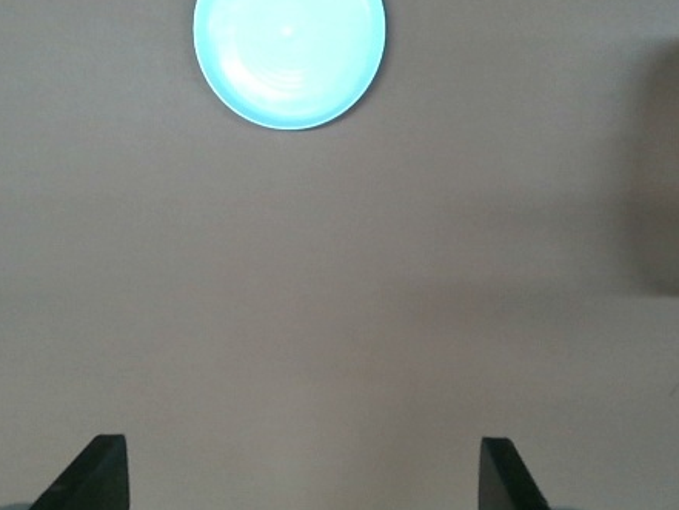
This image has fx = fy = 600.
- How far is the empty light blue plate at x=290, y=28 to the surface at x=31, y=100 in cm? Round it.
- 28 cm
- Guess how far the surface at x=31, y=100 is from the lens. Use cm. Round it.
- 61 cm
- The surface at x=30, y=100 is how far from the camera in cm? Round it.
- 61 cm
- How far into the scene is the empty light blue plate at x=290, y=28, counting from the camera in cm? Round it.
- 58 cm
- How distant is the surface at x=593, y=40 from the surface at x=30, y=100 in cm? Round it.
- 57 cm
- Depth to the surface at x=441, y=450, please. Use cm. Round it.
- 66 cm
